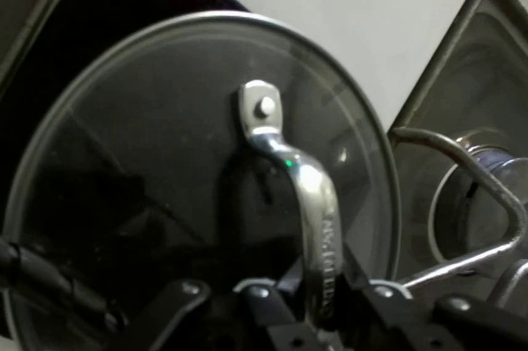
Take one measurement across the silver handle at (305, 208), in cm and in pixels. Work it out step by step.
True size ≈ 7.2 cm
Opposite edges: (260, 81), (334, 286)
Size in the image = sqrt((334 - 260)^2 + (286 - 81)^2) = 218 px
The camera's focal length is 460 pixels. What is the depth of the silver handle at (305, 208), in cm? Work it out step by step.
Depth = focal length * true size / size in the image = 460 * 7.2 / 218 = 15.2 cm
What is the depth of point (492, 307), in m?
0.120
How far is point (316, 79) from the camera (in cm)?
17.2
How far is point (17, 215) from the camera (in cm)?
13.9
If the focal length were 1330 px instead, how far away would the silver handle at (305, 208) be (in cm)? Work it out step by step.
Depth = focal length * true size / size in the image = 1330 * 7.2 / 218 = 43.9 cm
